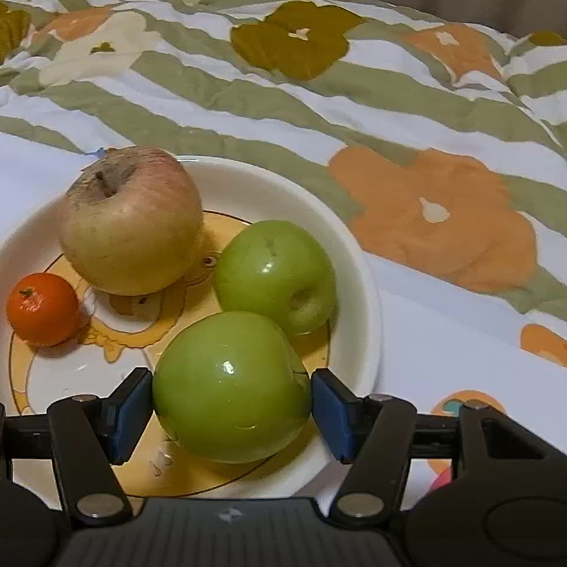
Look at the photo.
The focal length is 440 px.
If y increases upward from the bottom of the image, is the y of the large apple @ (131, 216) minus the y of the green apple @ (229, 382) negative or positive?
positive
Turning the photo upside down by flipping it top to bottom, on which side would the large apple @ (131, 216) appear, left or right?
left
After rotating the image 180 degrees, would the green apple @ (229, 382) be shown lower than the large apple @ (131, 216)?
no
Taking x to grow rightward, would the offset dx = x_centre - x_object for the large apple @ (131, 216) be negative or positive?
positive
